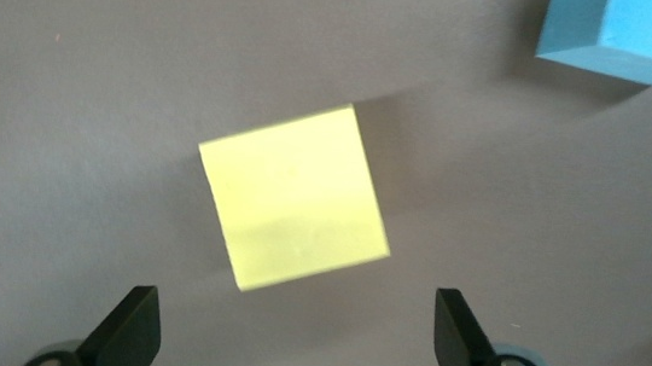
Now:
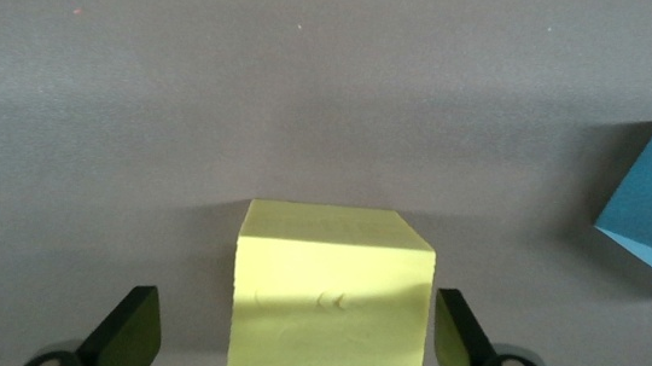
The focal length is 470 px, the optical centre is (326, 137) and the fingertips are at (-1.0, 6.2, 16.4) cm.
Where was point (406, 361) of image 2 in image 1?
[361, 200]
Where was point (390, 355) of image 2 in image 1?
[347, 198]
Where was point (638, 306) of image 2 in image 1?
[606, 113]
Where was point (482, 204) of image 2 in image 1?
[427, 73]
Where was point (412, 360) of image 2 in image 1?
[366, 198]
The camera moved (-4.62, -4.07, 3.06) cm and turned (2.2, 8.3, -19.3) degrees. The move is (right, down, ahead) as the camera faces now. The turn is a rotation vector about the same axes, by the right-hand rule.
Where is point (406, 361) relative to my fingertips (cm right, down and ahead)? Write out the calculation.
Match in image 1: (361, 200)
Lens distortion: small
With the camera's turn undone = (361, 200) rotated by (-2.2, -8.3, 19.3) degrees = (268, 215)
Disparity in y = 215 - 361 = -146 px
Pixels from centre = 215 - 137 = 78 px
Depth = (focal length × move down - pixels from centre × move ahead) / disparity = (470 × (-4.07) - 78 × 3.06) / (-146) = (-1912.9 - 238.68) / (-146) = -2151.58 / (-146) = 14.7 cm
Right of the camera = (x - centre x) × depth / focal length = (406 - 326) × 14.7 / 470 = 2.5 cm
Down from the camera = (y - centre y) × depth / focal length = (361 - 137) × 14.7 / 470 = 7.0 cm
From the fingertips = (right, down, depth) - fingertips = (2.5, 7.0, 14.7) - (-1.0, 6.2, 16.4) = (3.5, 0.8, -1.7) cm
Between the fingers? maybe
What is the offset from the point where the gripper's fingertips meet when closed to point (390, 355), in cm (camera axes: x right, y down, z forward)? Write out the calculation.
Match in image 1: (347, 198)
Lens distortion: small
With the camera's turn undone = (347, 198) rotated by (-2.2, -8.3, 19.3) degrees = (255, 209)
Disparity in y = 209 - 355 = -146 px
Pixels from centre = 209 - 137 = 72 px
Depth = (focal length × move down - pixels from centre × move ahead) / disparity = (470 × (-4.07) - 72 × 3.06) / (-146) = (-1912.9 - 220.32) / (-146) = -2133.22 / (-146) = 14.6 cm
Right of the camera = (x - centre x) × depth / focal length = (390 - 326) × 14.6 / 470 = 2.0 cm
Down from the camera = (y - centre y) × depth / focal length = (355 - 137) × 14.6 / 470 = 6.8 cm
From the fingertips = (right, down, depth) - fingertips = (2.0, 6.8, 14.6) - (-1.0, 6.2, 16.4) = (3.0, 0.6, -1.8) cm
Between the fingers? maybe
